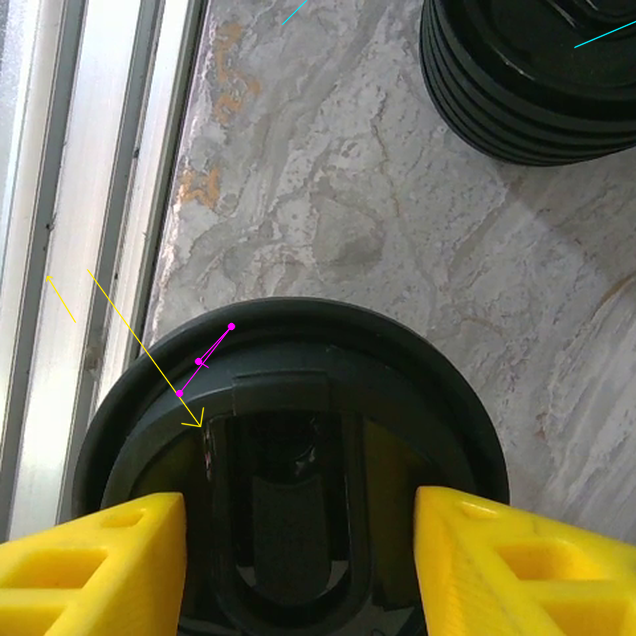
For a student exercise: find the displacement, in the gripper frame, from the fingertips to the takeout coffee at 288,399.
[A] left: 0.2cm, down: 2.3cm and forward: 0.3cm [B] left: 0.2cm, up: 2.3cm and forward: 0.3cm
B
